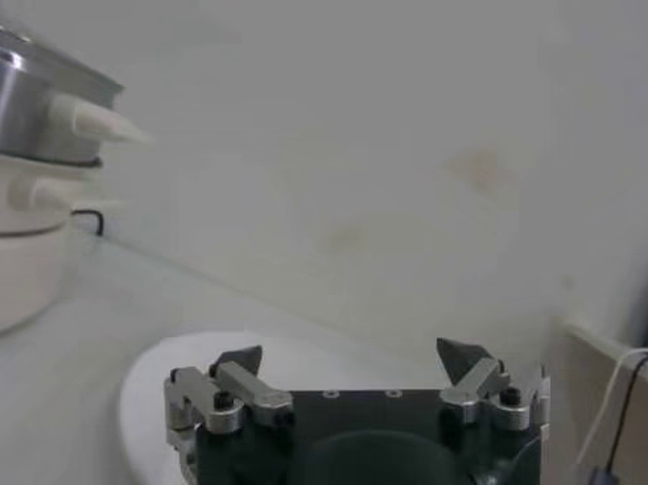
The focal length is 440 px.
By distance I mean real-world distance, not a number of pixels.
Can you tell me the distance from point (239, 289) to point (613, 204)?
0.59m

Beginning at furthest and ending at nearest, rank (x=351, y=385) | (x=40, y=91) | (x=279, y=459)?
(x=351, y=385)
(x=40, y=91)
(x=279, y=459)

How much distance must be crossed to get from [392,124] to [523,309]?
35.5cm

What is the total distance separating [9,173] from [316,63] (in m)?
0.46

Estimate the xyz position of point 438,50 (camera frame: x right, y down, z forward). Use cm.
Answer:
(17.0, -28.3, 64.3)

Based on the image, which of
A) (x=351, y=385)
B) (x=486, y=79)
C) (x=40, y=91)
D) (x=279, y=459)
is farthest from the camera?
(x=486, y=79)

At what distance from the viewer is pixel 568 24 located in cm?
63.9

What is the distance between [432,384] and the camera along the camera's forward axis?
60.9 centimetres

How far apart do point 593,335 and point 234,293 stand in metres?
0.54

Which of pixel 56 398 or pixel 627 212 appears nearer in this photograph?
pixel 56 398

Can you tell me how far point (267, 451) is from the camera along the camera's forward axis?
0.13 metres

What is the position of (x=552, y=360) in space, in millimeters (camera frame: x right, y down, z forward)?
(368, 190, 691)

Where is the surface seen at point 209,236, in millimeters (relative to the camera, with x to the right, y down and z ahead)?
(-175, -9, 671)

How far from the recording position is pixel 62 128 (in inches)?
12.07

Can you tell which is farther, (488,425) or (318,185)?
(318,185)

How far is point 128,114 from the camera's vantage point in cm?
65.7

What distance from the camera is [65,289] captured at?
466 millimetres

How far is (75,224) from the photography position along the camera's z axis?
0.66 m

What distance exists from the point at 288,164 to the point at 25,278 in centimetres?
39.2

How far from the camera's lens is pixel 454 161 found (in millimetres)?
661

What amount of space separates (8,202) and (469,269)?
586 millimetres

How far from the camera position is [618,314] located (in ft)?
2.25

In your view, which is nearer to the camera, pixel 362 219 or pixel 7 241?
pixel 7 241
